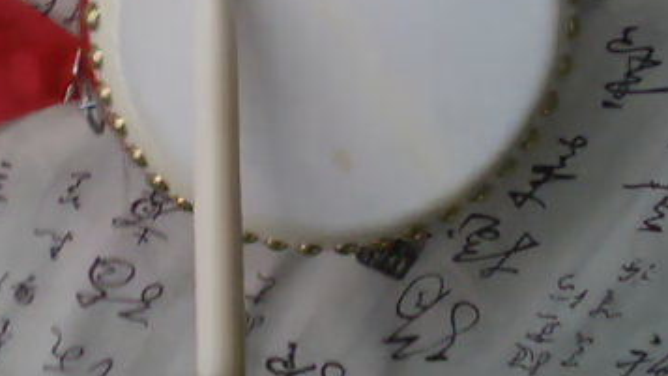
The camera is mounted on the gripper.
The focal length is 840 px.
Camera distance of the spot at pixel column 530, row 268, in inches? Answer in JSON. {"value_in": 18}
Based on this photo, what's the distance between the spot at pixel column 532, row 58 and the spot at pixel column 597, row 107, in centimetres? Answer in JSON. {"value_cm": 14}
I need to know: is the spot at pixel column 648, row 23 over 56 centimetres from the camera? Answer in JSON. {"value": false}
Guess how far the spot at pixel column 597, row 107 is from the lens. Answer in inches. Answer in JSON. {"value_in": 17}
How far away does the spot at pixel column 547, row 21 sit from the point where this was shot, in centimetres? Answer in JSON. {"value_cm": 29}
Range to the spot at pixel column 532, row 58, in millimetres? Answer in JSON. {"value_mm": 289}
